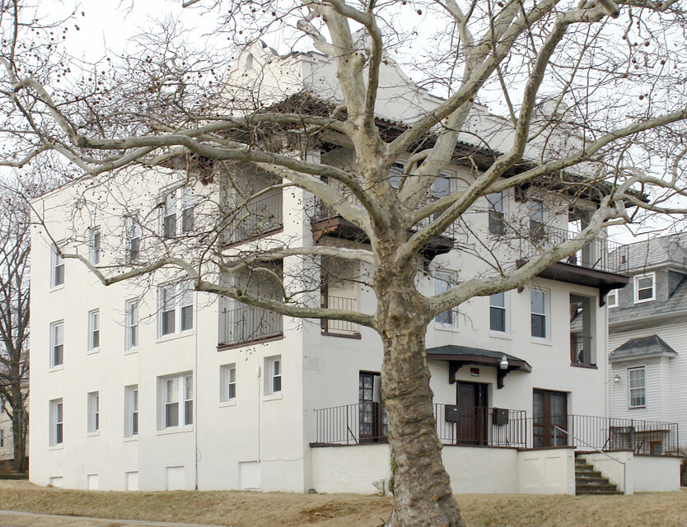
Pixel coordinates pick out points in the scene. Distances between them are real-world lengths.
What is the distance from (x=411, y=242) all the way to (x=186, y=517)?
10.8 metres

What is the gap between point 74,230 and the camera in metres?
18.2

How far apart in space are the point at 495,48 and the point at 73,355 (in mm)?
23649

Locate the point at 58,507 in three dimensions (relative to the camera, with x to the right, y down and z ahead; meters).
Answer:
(-7.45, 6.37, 24.36)

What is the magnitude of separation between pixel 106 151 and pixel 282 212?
11.3 metres

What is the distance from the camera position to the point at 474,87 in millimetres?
13689

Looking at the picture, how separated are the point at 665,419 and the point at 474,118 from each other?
59.8ft

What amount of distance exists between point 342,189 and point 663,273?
26.9 meters

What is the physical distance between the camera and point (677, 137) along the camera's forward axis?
1537cm

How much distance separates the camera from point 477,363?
85.9 feet

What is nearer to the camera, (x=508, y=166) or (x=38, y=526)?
(x=508, y=166)

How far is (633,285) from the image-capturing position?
1690 inches

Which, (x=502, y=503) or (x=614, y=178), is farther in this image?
(x=502, y=503)

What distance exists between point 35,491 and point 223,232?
14.6 meters

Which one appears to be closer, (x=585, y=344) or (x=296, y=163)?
(x=296, y=163)

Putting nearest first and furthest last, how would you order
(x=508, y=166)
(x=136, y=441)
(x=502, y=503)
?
(x=508, y=166), (x=502, y=503), (x=136, y=441)

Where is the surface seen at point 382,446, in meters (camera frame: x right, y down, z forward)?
(0.92, 4.30, 22.13)

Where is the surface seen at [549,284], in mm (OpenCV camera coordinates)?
(6372, 655, 29501)

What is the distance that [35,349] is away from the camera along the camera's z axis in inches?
1354

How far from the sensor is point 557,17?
1267cm

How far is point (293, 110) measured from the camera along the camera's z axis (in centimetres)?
1795

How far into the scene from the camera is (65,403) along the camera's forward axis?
32.7m

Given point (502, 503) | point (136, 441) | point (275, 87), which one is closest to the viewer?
point (502, 503)
